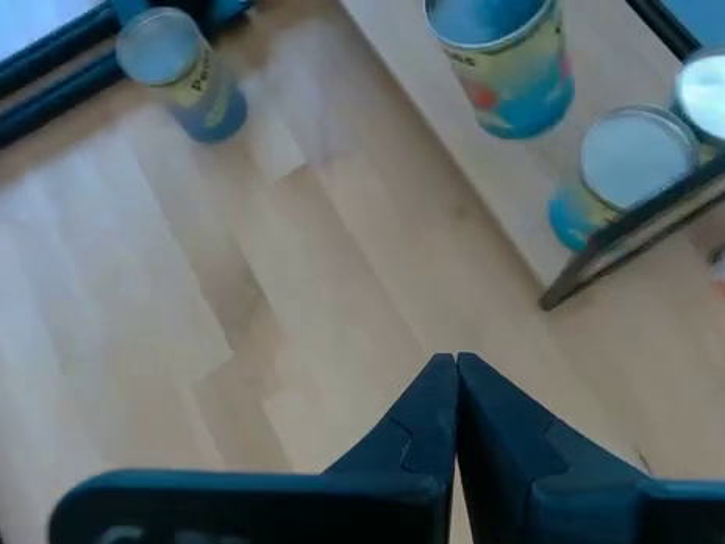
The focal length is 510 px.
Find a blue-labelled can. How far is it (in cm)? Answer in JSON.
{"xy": [638, 146], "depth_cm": 29.6}
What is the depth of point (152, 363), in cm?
44.1
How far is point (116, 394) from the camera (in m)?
0.438
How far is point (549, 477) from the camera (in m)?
0.057
